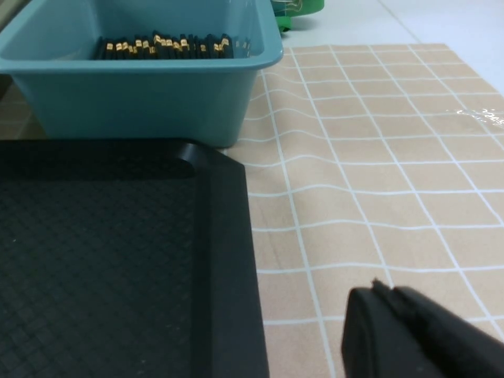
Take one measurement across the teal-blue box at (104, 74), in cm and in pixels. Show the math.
True size ≈ 18.8 cm
Opposite edges: (2, 74), (256, 74)
Size in pixels = 256 − 2 = 254 px
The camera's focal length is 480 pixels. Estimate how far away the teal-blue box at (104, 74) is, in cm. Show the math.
Depth = focal length × true size ÷ size in pixels = 480 × 18.8 ÷ 254 = 35.5 cm
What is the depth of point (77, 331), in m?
0.274
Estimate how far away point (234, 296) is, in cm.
26.1
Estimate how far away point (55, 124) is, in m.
0.405
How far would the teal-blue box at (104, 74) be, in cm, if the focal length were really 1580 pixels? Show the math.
Depth = focal length × true size ÷ size in pixels = 1580 × 18.8 ÷ 254 = 116.9 cm
